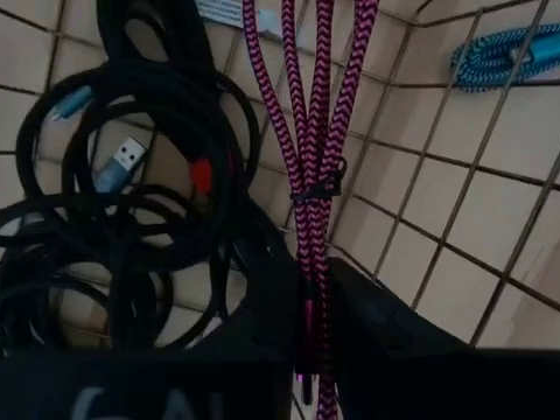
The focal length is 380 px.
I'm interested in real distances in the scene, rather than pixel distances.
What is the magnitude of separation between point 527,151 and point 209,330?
19.3 centimetres

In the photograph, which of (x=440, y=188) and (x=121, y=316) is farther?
(x=440, y=188)

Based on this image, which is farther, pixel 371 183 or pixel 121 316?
pixel 371 183

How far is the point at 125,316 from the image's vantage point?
172mm

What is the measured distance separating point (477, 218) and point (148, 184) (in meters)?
0.173

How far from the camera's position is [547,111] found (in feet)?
0.636

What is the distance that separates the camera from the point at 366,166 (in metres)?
0.192

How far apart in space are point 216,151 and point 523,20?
0.161 meters

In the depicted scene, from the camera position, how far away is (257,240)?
179mm

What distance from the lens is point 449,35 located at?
0.181m

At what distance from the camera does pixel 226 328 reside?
6.6 centimetres

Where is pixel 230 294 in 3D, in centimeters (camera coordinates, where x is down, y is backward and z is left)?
(4.5, -20.0, 2.6)

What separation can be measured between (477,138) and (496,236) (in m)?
0.056

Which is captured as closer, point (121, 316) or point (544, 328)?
point (121, 316)

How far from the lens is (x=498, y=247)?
8.27 inches

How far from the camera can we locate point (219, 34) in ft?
0.565

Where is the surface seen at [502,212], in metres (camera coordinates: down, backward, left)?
(0.002, -0.205, -0.122)

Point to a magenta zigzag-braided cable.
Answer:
(306, 128)
